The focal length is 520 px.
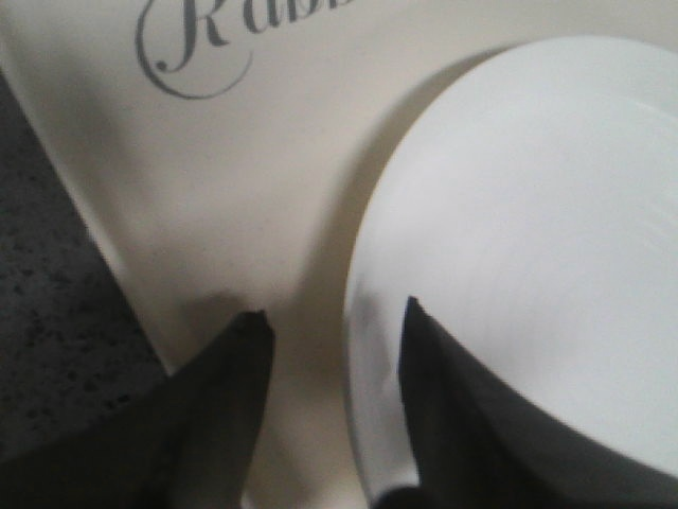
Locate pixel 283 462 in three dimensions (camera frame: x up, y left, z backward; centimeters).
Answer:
(-5.9, 1.4, -13.3)

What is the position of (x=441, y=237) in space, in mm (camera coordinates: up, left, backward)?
(-2, -29, -150)

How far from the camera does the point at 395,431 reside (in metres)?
0.14

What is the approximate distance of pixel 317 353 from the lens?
139 mm

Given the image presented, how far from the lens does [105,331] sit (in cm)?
12.6

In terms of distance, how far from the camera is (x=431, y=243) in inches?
5.85

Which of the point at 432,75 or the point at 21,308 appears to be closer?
the point at 21,308

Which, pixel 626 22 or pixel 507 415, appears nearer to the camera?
pixel 507 415

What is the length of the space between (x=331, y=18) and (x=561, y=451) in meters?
0.13

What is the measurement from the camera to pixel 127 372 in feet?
0.41

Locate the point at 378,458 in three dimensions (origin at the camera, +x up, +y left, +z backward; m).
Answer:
(-0.057, -0.010, -0.132)

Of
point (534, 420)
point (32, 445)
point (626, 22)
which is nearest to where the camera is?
point (534, 420)

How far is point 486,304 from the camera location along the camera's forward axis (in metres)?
0.15

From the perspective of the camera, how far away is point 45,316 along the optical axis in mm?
122

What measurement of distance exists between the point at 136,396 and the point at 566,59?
0.15 m

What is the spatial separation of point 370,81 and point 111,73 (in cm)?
7.0

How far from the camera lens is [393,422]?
13.7 centimetres

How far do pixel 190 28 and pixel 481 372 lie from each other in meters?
0.11

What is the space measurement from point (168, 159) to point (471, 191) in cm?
8.6

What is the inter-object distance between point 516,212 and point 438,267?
34mm

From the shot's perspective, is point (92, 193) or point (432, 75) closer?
point (92, 193)

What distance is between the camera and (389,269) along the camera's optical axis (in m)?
0.14

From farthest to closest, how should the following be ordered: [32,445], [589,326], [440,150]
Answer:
[589,326] → [440,150] → [32,445]
